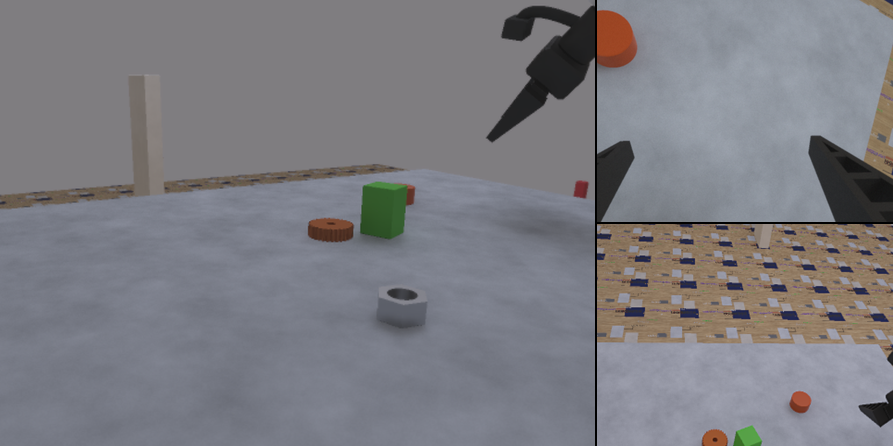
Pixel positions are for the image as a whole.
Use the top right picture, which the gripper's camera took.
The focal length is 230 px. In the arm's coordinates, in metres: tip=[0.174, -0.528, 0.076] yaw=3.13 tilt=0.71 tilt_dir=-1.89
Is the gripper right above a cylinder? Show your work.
Cylinder: at (607, 38)
Where the gripper would land if lowered vertically: (701, 157)
Offset right in the picture: about -0.080 m
Offset up in the picture: about 0.100 m
Picture right, in the arm's axes = (cos(yaw), sin(yaw)) = (cos(3.13), sin(3.13)) = (-1.000, 0.012)
Picture up, in the arm's axes = (-sin(yaw), cos(yaw)) = (-0.012, -1.000)
Move = offset right * picture right + offset up * picture up = -0.080 * (-1.000, 0.012) + 0.100 * (-0.012, -1.000) = (0.079, -0.101) m
Goal = tip + move = (0.174, -0.528) + (0.079, -0.101) = (0.253, -0.629) m
Distance to move = sqrt(0.079^2 + (-0.101)^2) = 0.128 m
Lined up (within 0.02 m)? 0.128 >= 0.02, so no
